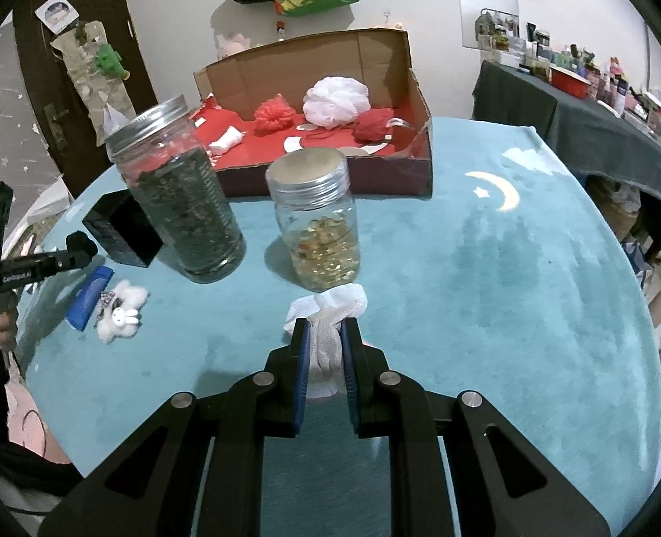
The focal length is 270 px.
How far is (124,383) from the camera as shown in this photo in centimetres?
13.1

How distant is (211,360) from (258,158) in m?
0.241

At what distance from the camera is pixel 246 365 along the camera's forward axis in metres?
0.138

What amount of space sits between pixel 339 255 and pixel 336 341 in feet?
0.165

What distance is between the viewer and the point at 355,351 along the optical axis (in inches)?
3.65

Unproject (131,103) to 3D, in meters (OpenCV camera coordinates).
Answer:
(-1.118, -0.916, 0.968)

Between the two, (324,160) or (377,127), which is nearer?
(324,160)

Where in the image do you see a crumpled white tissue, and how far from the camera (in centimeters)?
(330,312), 12.4 centimeters

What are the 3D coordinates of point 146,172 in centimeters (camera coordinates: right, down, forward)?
(-10.0, -5.2, 11.3)

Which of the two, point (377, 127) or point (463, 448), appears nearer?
point (463, 448)

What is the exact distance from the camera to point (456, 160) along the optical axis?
0.813ft

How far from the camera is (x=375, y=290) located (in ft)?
0.523

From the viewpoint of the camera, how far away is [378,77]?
0.326m

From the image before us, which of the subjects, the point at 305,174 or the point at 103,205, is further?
the point at 103,205

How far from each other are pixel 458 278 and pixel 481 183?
12.3 centimetres

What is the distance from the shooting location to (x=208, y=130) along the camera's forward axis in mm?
364

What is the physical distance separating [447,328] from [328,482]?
0.329 ft

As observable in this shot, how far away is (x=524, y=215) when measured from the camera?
0.182m
